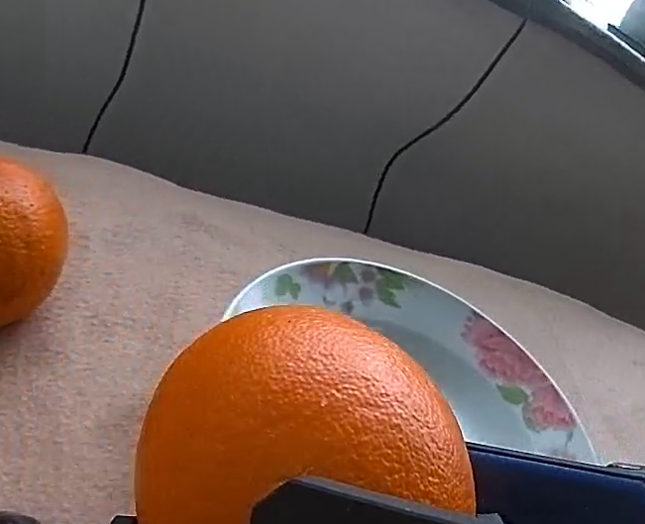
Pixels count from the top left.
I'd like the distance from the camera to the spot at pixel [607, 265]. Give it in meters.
roughly 0.631 m

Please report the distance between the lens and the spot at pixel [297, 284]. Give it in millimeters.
roughly 261 mm

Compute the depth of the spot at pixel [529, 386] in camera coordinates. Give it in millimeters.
roughly 283 mm

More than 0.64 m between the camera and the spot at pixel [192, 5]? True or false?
false

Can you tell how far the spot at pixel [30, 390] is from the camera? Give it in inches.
roughly 7.7 in

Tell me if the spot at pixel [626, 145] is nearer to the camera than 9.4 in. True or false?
false

